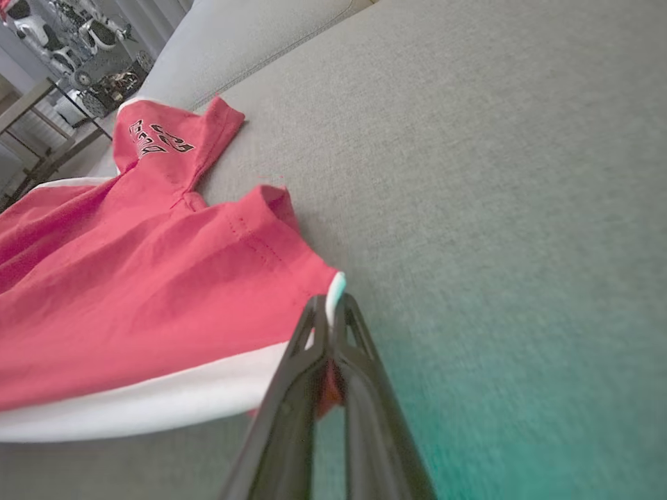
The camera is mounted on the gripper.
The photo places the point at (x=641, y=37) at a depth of 0.16 m.
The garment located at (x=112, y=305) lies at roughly 0.18 m from the camera.
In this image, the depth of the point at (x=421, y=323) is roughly 0.13 m.
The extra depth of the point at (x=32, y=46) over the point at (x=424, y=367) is 2.71 m.
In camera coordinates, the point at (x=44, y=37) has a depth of 2.83 m.
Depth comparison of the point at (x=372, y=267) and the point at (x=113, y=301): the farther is the point at (x=113, y=301).
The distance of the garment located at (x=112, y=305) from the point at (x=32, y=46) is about 3.98 m.
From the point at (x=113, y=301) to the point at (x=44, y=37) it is 3.95 m.
